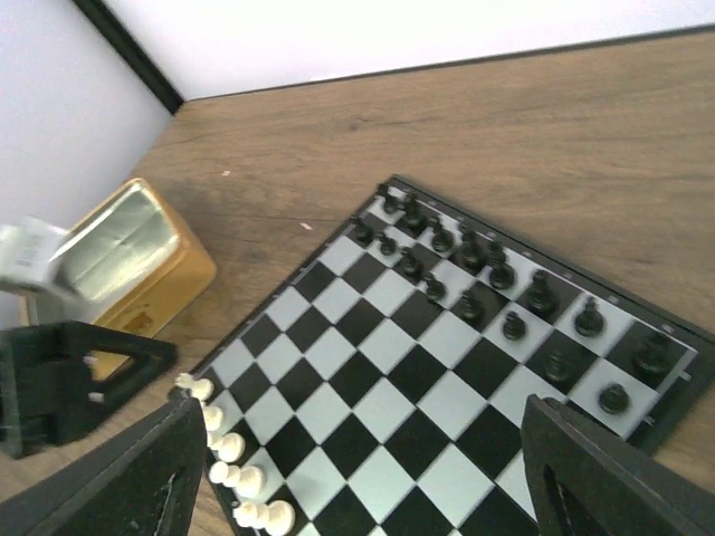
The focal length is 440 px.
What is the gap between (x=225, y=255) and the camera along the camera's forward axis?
0.47 m

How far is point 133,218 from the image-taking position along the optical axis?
21.69 inches

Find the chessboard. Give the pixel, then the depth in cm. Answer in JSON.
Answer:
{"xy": [380, 369], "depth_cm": 30.4}

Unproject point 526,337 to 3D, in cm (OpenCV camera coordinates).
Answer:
(10.9, 4.4, 27.6)

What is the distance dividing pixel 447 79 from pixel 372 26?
127 millimetres

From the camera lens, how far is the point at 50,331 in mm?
240

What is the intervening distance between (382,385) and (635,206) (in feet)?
0.73

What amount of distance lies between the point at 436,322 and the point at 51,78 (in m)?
0.67

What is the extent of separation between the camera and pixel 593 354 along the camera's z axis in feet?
0.83

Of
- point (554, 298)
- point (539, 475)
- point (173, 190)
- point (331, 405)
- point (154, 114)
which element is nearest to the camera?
point (539, 475)

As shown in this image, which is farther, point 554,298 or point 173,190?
point 173,190

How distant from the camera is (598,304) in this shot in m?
0.27

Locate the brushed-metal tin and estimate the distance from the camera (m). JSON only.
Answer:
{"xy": [168, 280], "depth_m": 0.419}

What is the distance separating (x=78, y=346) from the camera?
0.24m

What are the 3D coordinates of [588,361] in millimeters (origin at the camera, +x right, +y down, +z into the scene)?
(137, 55, 254)

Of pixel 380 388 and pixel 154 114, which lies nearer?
pixel 380 388

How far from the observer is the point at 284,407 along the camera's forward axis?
1.041 feet

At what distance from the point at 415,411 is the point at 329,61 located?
50.1cm

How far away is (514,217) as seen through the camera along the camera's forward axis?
0.35 m
